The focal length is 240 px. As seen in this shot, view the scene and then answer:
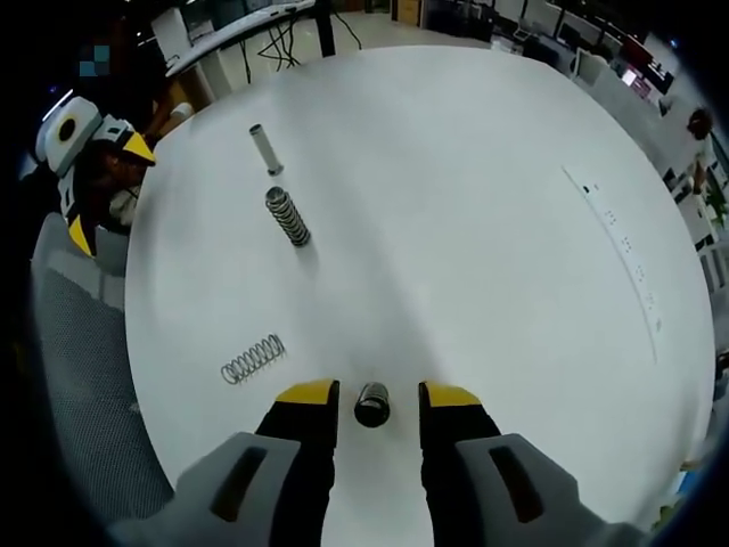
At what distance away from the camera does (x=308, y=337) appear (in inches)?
6.25

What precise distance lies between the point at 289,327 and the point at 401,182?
0.495 ft

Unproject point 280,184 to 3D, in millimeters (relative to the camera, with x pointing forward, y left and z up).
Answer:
(206, 89, 91)

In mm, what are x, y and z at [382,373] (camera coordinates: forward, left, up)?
(150, -5, -62)

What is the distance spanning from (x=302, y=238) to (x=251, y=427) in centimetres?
15.0

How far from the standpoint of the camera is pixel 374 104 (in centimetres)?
24.8

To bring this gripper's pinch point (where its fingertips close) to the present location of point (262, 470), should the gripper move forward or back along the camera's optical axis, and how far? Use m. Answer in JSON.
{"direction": "back", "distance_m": 0.082}

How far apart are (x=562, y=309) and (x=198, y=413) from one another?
0.317 m

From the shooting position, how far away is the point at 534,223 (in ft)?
0.607

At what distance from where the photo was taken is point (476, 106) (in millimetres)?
250

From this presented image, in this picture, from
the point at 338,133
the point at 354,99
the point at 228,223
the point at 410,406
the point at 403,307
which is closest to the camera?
the point at 410,406

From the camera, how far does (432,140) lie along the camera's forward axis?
220 mm

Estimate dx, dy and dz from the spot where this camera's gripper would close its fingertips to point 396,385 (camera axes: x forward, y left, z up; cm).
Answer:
(2.2, -1.1, -0.8)

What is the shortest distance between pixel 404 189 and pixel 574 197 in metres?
0.209

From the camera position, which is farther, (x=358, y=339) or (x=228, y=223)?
(x=228, y=223)

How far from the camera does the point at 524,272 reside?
6.68 inches

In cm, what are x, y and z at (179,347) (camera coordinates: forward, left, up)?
(15.6, 17.3, -6.0)

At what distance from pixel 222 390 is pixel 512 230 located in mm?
272

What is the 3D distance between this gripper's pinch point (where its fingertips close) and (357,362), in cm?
3.2

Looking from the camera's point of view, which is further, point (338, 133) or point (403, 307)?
point (338, 133)

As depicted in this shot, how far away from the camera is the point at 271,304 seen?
0.549 ft

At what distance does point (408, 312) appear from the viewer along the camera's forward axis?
163mm

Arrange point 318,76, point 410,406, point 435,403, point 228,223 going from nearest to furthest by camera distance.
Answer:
point 435,403, point 410,406, point 228,223, point 318,76

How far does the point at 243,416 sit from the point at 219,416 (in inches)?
0.97

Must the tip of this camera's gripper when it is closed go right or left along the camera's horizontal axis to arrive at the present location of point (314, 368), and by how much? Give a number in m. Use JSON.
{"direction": "left", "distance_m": 0.044}

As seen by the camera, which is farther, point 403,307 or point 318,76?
point 318,76

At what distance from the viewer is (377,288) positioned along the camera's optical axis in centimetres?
16.9
